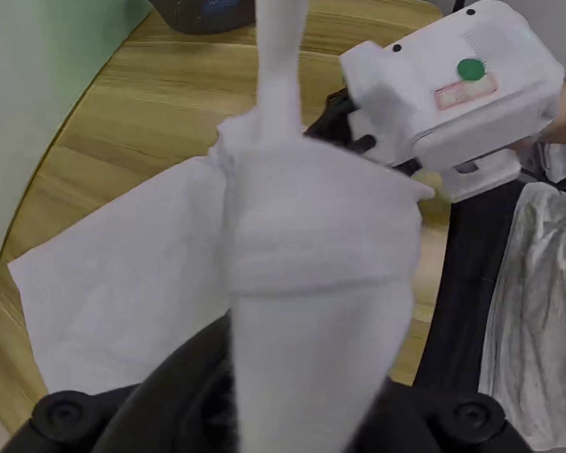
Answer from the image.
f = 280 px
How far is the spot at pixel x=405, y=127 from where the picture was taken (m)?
0.15 m.
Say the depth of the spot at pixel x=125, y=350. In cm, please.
31 cm.
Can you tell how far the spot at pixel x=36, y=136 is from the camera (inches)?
16 in.
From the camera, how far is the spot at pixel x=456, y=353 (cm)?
34 cm.
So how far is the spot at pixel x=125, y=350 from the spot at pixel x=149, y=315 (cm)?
6 cm.
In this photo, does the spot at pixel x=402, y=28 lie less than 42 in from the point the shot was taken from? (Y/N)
Y.
